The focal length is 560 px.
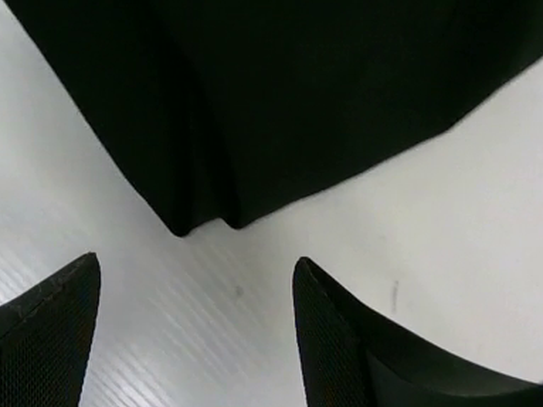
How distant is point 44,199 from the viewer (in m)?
0.190

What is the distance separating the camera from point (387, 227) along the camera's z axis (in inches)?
9.46

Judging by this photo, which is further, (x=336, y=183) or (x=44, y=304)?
(x=336, y=183)

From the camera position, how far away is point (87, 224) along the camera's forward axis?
19.8 centimetres

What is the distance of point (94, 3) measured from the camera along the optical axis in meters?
0.173

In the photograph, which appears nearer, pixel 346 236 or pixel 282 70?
pixel 282 70

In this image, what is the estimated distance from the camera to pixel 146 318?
0.710 feet

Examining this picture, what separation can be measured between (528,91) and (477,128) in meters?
0.027

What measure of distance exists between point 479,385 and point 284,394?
19.2cm

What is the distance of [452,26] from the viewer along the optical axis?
218mm

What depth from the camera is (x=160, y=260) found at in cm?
21.1

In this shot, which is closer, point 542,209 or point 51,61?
point 51,61

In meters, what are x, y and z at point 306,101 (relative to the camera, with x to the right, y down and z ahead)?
(0.013, -0.038, 0.207)

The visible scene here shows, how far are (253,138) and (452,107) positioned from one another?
3.36 inches

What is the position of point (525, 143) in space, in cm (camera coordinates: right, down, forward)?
(10.9, -2.6, 25.1)

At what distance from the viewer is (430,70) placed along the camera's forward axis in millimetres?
219

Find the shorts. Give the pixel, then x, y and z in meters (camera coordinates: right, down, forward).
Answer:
(318,2), at (0.016, -0.071, 0.198)

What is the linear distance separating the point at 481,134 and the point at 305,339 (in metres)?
0.151
